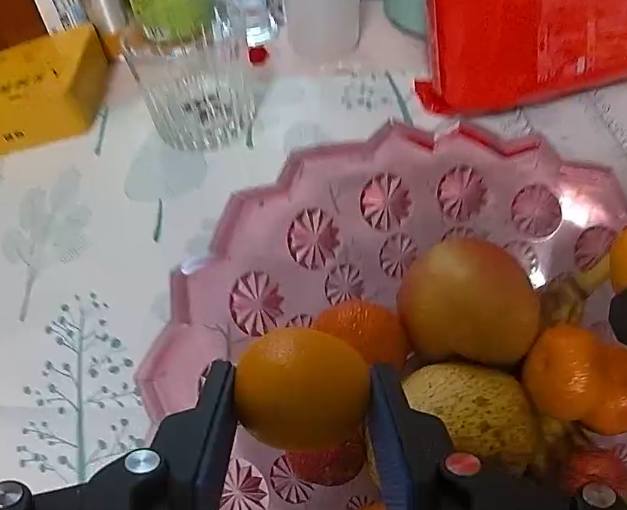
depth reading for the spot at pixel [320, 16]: 33.4cm
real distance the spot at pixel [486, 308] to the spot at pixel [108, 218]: 24.1cm
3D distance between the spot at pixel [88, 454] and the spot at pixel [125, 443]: 2.3cm
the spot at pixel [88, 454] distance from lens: 21.2cm
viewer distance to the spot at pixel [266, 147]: 31.6cm
